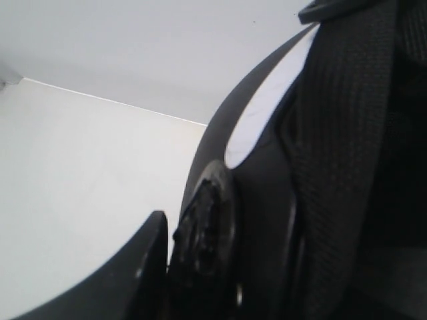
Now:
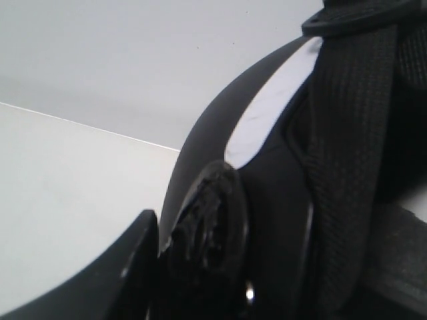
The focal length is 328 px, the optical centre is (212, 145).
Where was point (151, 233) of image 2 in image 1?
on the gripper
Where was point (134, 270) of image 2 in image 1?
on the gripper
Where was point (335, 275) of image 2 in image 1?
on the gripper
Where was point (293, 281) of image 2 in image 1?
on the gripper
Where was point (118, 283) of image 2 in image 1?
on the gripper
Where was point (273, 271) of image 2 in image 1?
on the gripper
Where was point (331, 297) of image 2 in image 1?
on the gripper
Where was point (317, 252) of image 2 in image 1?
on the gripper
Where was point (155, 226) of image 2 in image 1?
on the gripper
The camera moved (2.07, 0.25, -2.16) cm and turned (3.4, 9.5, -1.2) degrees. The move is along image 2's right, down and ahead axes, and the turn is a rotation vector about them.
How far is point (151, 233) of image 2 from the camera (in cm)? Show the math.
Match in image 1: it moves with the camera, so can't triangulate
Depth ≈ 9.8 cm
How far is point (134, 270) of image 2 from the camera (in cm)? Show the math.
Match in image 1: it moves with the camera, so can't triangulate
Depth ≈ 8.0 cm
